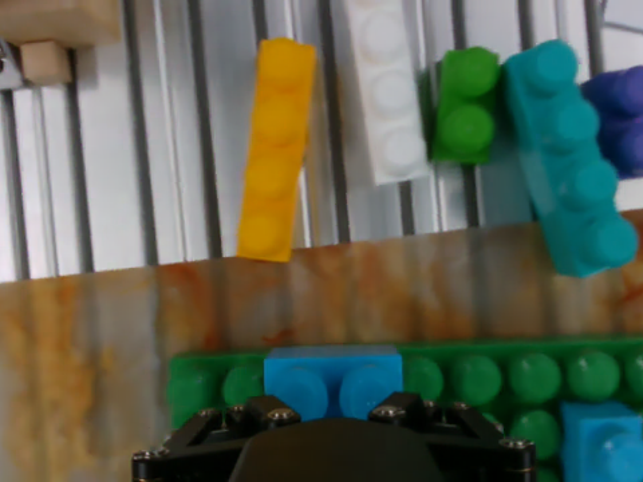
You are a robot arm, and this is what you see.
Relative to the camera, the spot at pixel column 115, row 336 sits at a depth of 383 mm.
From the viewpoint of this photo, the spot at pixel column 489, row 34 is 372 mm away.
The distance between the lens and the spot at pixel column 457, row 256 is 372 mm.
